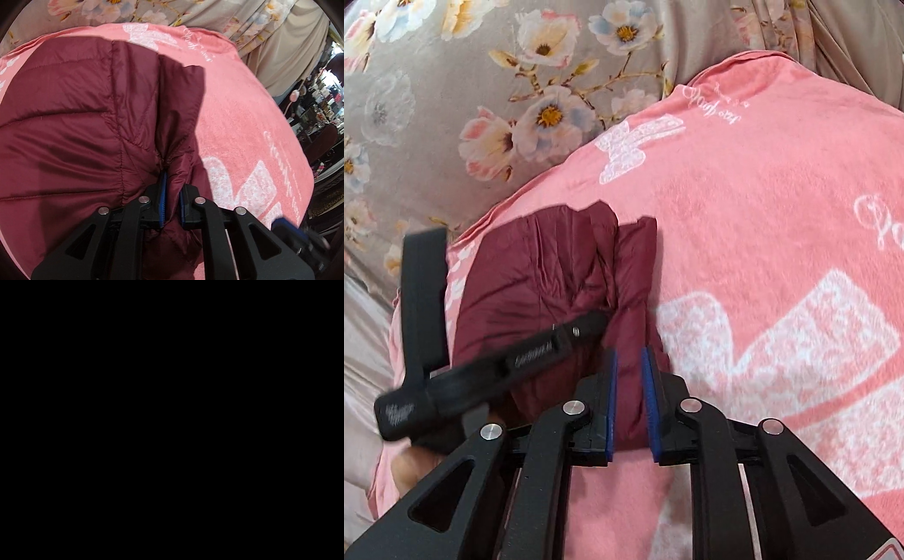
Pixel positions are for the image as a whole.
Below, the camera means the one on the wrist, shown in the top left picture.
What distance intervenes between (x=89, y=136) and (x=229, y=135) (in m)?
0.22

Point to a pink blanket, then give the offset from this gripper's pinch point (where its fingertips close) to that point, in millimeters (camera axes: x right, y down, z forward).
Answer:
[247,129], offset (168, -58, 129)

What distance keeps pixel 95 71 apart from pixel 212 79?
311 millimetres

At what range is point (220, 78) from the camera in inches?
13.64

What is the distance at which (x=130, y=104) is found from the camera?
0.333ft

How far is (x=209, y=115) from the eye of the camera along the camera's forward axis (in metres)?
0.24

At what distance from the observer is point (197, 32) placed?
0.47m

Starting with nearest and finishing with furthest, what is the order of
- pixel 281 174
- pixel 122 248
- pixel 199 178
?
pixel 122 248, pixel 199 178, pixel 281 174

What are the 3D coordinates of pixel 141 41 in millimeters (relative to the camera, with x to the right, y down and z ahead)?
(-97, -312, 327)

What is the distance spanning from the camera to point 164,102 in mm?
108

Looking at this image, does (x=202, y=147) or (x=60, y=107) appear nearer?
(x=60, y=107)

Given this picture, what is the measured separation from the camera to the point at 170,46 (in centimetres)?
35.2

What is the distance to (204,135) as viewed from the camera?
210mm

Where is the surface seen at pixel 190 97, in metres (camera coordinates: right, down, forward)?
(0.015, -0.034, 0.102)

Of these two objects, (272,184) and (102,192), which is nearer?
(102,192)

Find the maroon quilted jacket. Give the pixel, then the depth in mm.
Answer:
(75, 129), 85 mm

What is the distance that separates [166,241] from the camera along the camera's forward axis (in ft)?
0.26

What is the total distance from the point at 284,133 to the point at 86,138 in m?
0.52

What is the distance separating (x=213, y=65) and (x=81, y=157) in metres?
0.45
